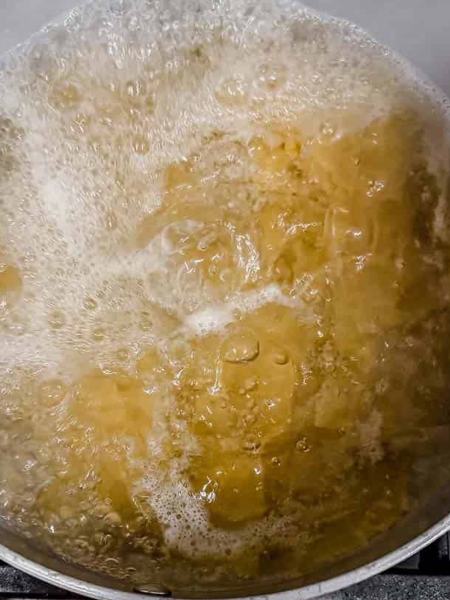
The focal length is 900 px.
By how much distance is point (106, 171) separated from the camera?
536mm

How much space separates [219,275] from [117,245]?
63 mm

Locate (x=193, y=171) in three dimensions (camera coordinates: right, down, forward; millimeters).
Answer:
(-19, -76, 537)

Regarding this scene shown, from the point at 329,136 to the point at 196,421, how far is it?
0.19 metres

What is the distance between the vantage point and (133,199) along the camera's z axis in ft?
1.75

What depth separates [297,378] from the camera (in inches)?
19.6

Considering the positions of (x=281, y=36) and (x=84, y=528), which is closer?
(x=84, y=528)

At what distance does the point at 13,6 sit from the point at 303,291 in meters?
0.23

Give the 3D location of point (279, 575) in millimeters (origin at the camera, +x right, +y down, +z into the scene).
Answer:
(28, 142, 460)

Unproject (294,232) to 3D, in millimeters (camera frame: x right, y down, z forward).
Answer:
(40, -39, 521)

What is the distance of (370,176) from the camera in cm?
54

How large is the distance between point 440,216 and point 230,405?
0.55 ft

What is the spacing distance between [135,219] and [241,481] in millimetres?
165

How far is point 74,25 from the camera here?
54 cm

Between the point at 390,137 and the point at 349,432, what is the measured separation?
18cm

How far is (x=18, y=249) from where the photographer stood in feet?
1.70

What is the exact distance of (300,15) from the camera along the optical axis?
557mm

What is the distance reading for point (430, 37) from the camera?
53 centimetres

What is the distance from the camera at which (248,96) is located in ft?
1.81
